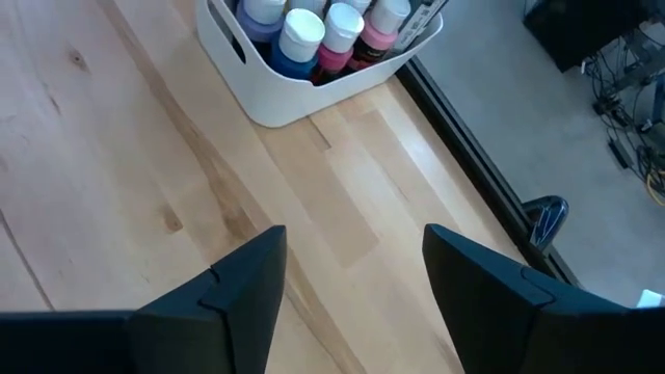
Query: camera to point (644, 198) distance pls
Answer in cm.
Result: 203.3 cm
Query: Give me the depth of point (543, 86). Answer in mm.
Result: 2061 mm
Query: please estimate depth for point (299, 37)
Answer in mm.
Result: 213 mm
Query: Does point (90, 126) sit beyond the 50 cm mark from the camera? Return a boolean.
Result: False
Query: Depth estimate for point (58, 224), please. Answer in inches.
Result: 8.5 in
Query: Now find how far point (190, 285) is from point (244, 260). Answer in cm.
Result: 1.4 cm
